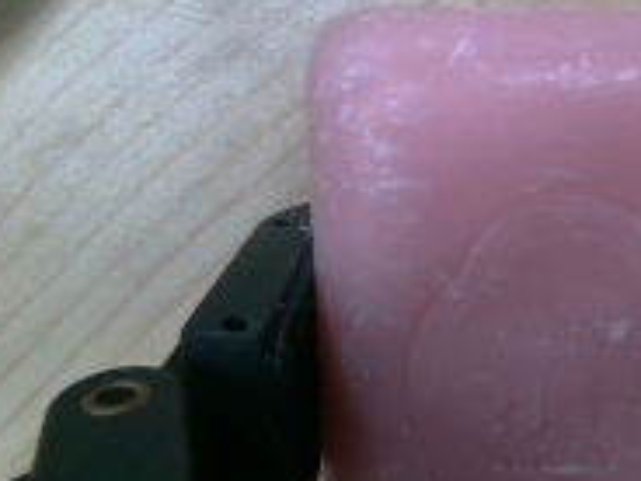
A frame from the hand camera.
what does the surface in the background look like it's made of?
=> It looks like light-coloured wood with visible grain.
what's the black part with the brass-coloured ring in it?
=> It looks like part of the robot's gripper.
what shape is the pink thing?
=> It's a rectangular block with rounded corners.
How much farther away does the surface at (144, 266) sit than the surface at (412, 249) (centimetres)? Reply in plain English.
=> Looks like 4.7cm.
